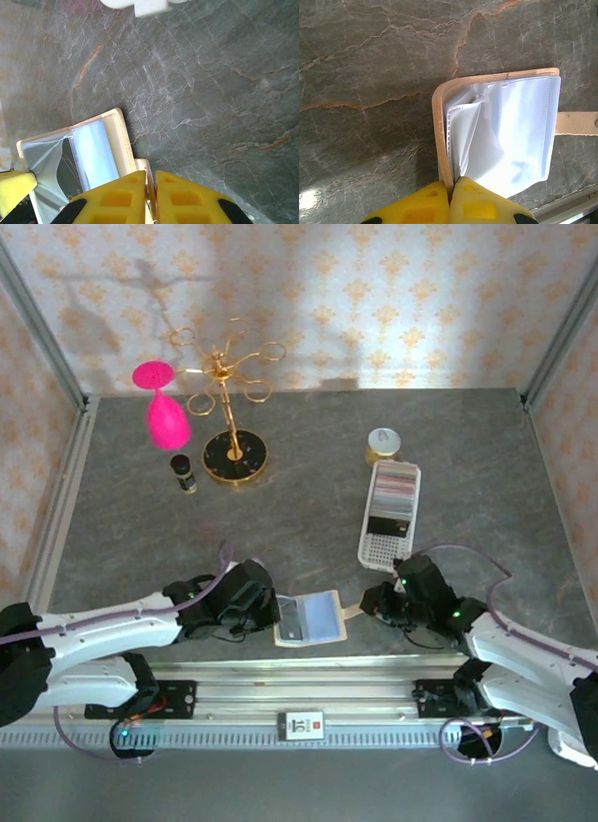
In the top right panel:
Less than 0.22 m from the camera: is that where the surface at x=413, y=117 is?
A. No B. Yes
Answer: B
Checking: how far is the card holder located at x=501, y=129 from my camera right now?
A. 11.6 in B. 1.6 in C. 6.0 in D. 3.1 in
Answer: C
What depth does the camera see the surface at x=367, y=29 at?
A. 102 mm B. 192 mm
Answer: A
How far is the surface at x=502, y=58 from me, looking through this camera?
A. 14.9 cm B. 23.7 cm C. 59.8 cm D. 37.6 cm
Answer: A
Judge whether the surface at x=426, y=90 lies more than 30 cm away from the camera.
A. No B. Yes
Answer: A
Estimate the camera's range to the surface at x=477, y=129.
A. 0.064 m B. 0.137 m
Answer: B
